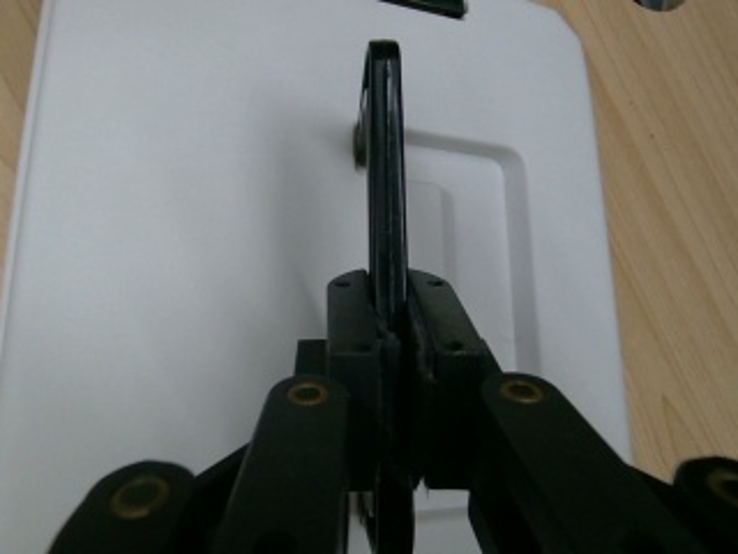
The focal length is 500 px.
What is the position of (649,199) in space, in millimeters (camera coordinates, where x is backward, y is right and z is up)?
(-225, 122, 34)

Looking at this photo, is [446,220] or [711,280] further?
[711,280]

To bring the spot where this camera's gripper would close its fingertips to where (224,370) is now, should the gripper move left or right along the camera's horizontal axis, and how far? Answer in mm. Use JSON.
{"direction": "left", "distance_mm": 45}

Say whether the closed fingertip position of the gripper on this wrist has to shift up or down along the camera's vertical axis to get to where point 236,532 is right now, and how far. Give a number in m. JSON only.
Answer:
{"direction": "down", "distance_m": 0.018}

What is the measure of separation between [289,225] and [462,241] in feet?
0.192

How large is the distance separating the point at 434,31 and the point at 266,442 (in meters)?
0.159

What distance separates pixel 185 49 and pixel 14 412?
11.6 cm

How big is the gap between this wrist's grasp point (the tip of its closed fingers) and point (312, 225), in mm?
54

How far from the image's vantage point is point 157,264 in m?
0.143

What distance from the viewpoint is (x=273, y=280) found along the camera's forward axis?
151 millimetres

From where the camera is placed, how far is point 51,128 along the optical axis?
0.138m

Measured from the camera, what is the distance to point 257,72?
15.7 centimetres

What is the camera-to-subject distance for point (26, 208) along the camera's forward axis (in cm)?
13.5

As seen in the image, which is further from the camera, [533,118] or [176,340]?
[533,118]

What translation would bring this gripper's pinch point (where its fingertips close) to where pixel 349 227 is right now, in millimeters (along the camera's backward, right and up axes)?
(-48, -9, 22)

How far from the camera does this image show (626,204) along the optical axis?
0.221 meters

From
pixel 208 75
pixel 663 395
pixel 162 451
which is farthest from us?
pixel 663 395

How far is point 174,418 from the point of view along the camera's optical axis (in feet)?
0.445

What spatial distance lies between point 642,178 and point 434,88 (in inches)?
4.46

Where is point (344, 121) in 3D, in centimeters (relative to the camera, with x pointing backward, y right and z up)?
(-16.4, -0.8, 5.1)

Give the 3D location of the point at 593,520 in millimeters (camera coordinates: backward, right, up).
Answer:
(-51, 22, -24)

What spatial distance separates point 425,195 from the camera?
16.9 centimetres

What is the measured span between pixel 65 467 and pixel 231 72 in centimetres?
12.5

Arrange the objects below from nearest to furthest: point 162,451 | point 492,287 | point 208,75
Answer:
point 162,451
point 208,75
point 492,287

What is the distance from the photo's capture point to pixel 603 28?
0.228 metres

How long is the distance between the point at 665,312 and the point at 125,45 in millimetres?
229

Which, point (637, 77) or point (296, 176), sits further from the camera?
point (637, 77)
